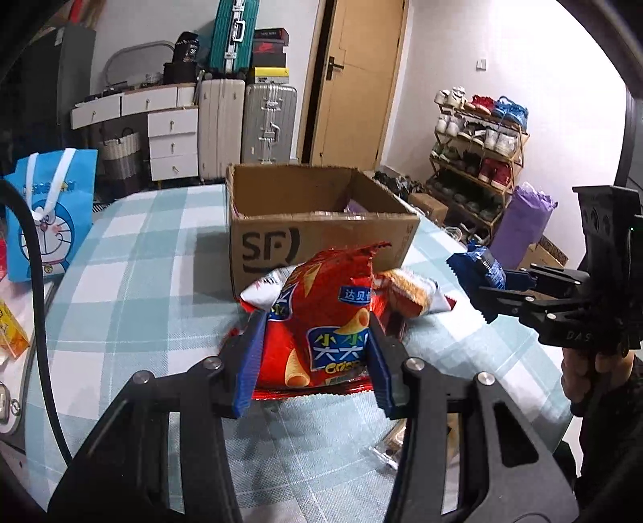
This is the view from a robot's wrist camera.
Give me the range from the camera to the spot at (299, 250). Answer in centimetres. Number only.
28.0
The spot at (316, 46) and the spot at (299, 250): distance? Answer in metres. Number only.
2.984
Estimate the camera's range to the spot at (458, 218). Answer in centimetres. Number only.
188.0
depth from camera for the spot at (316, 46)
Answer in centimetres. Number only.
210.5
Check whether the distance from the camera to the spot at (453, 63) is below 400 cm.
yes
